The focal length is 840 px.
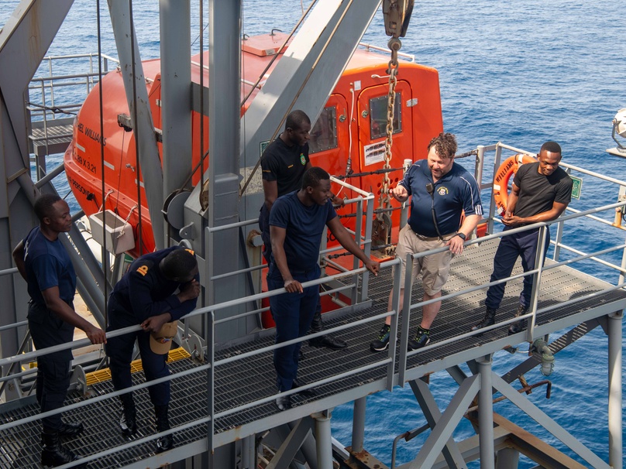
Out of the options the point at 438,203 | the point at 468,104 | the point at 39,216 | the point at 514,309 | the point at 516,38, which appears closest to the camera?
the point at 39,216

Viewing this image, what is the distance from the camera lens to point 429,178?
7.56 meters

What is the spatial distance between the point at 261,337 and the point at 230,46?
9.38ft

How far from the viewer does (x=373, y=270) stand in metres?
7.02

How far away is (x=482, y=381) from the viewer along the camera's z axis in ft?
28.1

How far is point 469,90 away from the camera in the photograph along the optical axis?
3919 cm

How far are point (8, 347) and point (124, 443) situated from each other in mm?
3304

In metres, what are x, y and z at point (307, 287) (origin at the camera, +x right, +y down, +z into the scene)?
(-0.04, 0.43, 6.79)

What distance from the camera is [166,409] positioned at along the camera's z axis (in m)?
6.48

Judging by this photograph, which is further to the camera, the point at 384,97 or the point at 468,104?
the point at 468,104

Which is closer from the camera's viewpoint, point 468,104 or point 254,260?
point 254,260

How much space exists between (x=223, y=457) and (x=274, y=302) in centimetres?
238

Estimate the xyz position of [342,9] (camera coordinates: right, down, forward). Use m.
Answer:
(0.28, -2.08, 7.71)

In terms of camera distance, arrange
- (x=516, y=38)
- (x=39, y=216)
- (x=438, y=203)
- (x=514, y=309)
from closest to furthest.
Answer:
(x=39, y=216) < (x=438, y=203) < (x=514, y=309) < (x=516, y=38)

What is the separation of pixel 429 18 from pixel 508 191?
44961 mm

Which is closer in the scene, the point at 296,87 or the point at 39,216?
the point at 39,216

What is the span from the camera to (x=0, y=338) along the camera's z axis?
921 centimetres

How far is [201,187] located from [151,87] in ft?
8.49

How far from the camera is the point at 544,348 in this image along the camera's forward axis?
8961 mm

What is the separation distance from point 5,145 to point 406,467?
18.4ft

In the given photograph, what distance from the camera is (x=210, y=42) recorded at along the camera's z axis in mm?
6957

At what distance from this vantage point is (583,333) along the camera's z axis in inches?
396

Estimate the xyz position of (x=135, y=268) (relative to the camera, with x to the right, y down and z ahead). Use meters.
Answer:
(-1.28, 0.25, 6.01)
